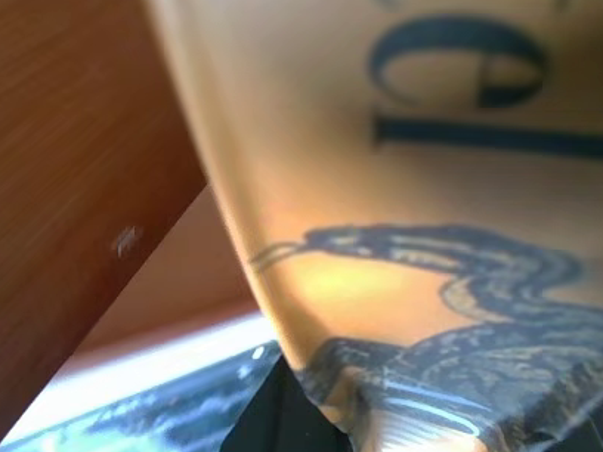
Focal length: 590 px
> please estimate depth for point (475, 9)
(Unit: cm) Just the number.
3.9
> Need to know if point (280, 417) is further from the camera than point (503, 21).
yes
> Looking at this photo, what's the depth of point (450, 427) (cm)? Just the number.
6.3
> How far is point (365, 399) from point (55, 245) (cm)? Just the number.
17.1
